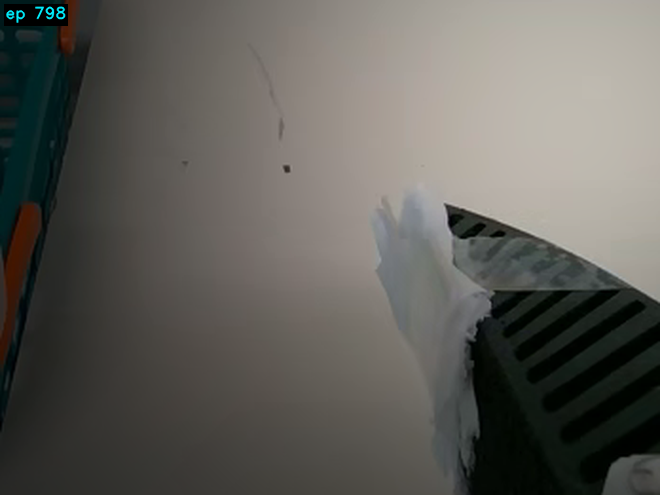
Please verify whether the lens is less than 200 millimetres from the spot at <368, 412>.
no
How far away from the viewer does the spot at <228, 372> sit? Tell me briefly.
Close to 334 millimetres.
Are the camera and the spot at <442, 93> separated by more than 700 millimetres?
no
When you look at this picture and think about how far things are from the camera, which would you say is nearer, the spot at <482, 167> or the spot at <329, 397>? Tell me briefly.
Looks like the spot at <329, 397>.
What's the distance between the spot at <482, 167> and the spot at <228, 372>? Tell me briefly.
Just about 193 millimetres.
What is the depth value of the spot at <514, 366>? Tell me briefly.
About 91 millimetres.
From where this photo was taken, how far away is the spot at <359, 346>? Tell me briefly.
Close to 349 millimetres.
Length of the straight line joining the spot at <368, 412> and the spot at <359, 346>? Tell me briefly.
Somewhere around 33 millimetres.
